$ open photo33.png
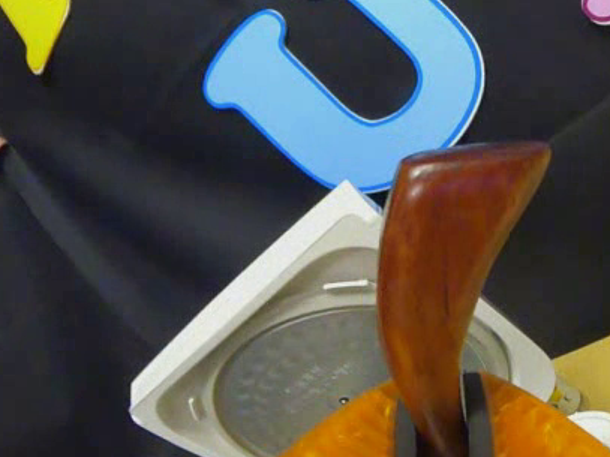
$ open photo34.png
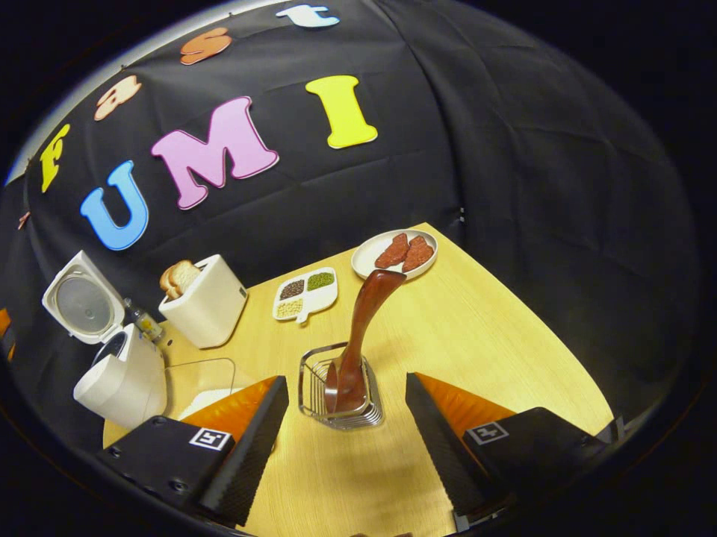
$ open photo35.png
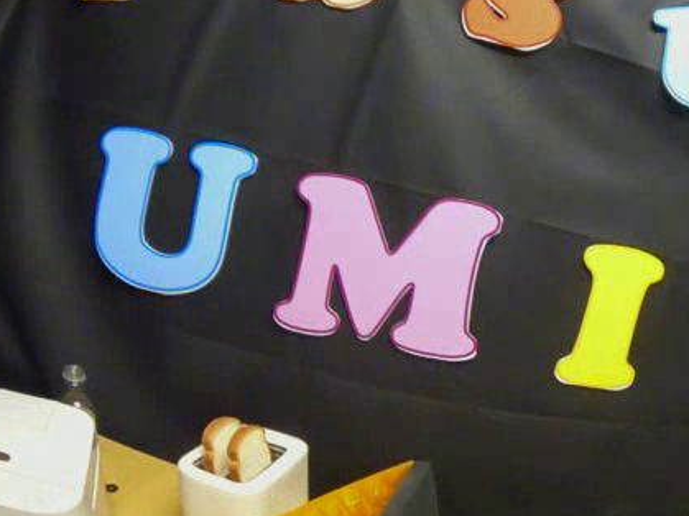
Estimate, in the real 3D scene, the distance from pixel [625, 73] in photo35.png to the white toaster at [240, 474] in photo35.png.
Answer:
Estimated: 103.0 centimeters.
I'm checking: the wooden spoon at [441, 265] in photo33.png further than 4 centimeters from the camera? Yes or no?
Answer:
yes
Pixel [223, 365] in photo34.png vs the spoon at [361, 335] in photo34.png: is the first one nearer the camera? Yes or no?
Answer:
no
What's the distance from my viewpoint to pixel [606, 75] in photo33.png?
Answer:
Estimated at 40.1 centimeters.
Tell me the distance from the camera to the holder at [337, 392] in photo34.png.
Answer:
That's 20.1 centimeters.
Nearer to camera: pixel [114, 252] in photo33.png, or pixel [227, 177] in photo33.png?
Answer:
Going with pixel [227, 177] in photo33.png.
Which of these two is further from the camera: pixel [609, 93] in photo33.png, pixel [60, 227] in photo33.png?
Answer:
Pixel [60, 227] in photo33.png is further.
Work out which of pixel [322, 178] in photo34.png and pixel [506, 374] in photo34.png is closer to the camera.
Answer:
Pixel [506, 374] in photo34.png is the nearer one.
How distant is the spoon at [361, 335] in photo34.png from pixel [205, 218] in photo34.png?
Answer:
It's about 65.7 centimeters.
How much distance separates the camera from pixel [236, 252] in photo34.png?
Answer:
I'd say 68.9 centimeters.
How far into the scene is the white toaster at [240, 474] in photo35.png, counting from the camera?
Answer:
Maybe 62.8 centimeters.
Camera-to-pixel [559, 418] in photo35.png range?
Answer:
Roughly 85.5 centimeters from the viewpoint.
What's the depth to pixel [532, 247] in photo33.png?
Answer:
The depth is 52.7 centimeters.
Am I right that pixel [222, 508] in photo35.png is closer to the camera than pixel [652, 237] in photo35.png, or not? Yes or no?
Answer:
yes
